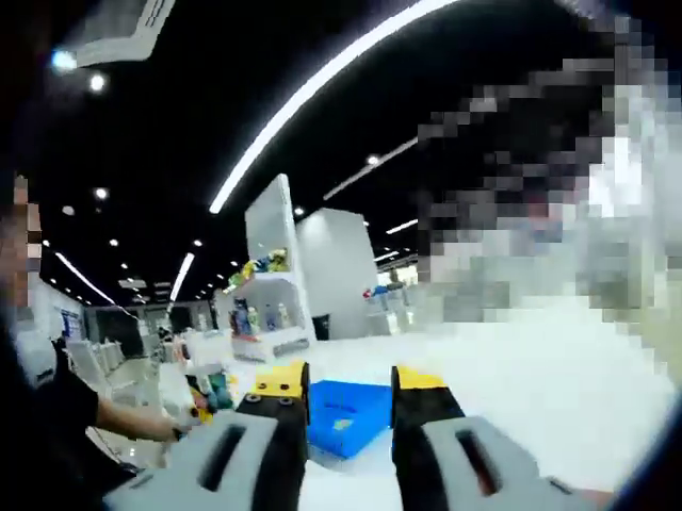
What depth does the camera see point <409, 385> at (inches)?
3.1 inches
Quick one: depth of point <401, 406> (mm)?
67 millimetres
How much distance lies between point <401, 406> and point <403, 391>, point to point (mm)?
10 millimetres
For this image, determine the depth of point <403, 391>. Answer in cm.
7.6 centimetres
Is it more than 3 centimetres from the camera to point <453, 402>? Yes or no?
Yes
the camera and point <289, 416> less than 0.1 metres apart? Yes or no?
Yes
